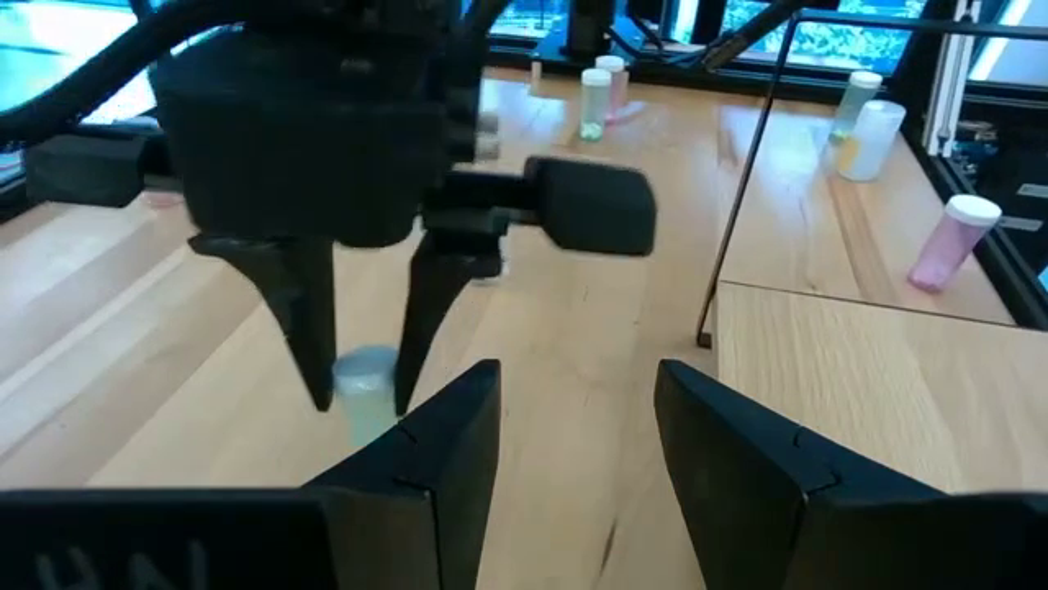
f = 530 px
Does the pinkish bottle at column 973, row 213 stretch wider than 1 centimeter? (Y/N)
Y
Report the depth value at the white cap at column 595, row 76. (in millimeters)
491 millimeters
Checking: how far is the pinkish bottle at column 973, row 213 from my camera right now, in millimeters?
320 millimeters
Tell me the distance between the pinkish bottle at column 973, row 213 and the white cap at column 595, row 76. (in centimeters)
31.2 centimeters
